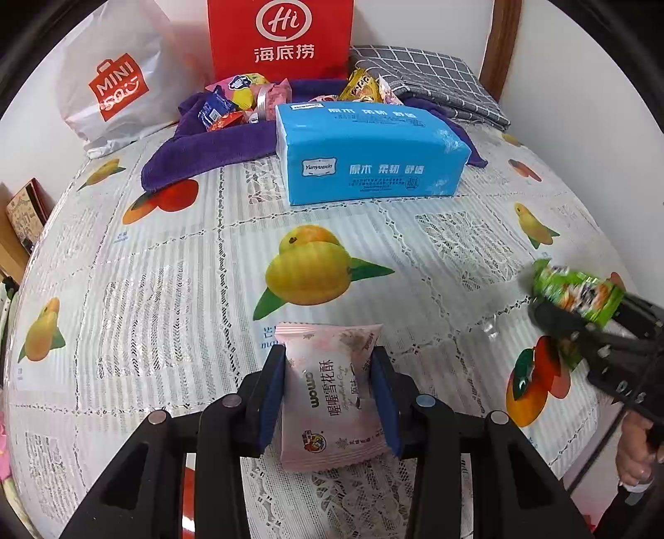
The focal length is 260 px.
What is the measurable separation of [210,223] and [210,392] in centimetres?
12.3

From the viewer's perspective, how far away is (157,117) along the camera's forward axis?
0.873ft

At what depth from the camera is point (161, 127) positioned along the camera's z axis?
288 millimetres

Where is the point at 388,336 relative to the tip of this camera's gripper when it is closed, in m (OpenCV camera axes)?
(0.033, -0.009, 0.003)

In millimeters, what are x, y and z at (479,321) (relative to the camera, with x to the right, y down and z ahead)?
(97, 21, 141)

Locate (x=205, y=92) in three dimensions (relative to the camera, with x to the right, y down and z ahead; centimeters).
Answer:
(-19.0, -30.5, 27.6)

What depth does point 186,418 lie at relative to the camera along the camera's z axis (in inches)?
2.75

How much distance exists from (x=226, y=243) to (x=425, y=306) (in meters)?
0.135

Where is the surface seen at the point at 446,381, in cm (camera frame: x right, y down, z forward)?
(6.5, 5.1, 12.1)

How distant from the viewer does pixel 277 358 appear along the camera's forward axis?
10.4 centimetres

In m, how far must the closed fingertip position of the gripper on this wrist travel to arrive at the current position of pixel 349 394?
0.033

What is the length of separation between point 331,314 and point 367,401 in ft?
0.173

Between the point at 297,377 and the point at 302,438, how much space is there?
2.7 centimetres

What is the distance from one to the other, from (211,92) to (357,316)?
333 mm

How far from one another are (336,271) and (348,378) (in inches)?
2.82

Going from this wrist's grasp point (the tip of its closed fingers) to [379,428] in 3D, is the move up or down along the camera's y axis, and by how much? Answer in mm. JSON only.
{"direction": "down", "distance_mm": 27}

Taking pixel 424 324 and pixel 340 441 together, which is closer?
pixel 340 441

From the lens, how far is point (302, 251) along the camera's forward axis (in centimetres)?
16.2

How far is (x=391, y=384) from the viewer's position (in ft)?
0.284

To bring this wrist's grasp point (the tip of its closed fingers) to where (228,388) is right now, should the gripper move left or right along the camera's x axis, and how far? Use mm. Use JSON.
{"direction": "left", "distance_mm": 49}

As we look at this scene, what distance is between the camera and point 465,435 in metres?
0.062

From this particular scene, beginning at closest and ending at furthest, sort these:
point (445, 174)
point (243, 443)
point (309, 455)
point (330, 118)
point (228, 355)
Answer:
point (243, 443) → point (309, 455) → point (228, 355) → point (330, 118) → point (445, 174)

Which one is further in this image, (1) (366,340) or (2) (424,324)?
(2) (424,324)

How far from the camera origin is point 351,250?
6.50 inches

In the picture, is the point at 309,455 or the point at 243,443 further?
the point at 309,455

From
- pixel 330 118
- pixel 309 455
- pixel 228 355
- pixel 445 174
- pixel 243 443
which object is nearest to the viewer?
pixel 243 443

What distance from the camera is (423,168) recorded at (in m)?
0.177
